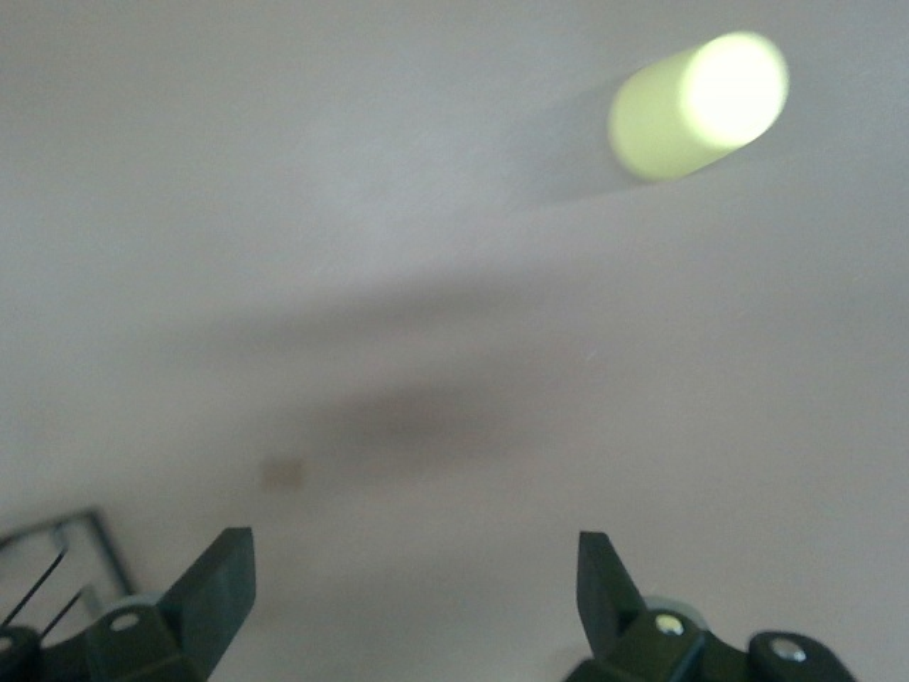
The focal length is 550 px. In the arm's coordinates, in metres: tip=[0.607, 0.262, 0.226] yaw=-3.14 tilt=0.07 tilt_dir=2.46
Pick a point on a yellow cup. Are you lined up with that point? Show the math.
Yellow cup: at (699, 107)
Going straight down, the gripper lands at: (423, 377)
Error right in the image ≈ 0.149 m
Error up in the image ≈ 0.161 m
Image right, in the arm's axes = (cos(yaw), sin(yaw)) = (cos(-3.14), sin(-3.14)) = (-1.000, -0.002)
Image up, in the arm's axes = (-sin(yaw), cos(yaw)) = (0.002, -1.000)
Move = error right × image right + error up × image up = 0.149 × (-1.000, -0.002) + 0.161 × (0.002, -1.000) = (-0.149, -0.161) m
Goal = tip + move = (0.607, 0.262) + (-0.149, -0.161) = (0.458, 0.101) m
Length of the move = √((-0.149)² + (-0.161)²) = 0.219 m
Lined up (within 0.02 m)? 0.219 ≥ 0.02, so no
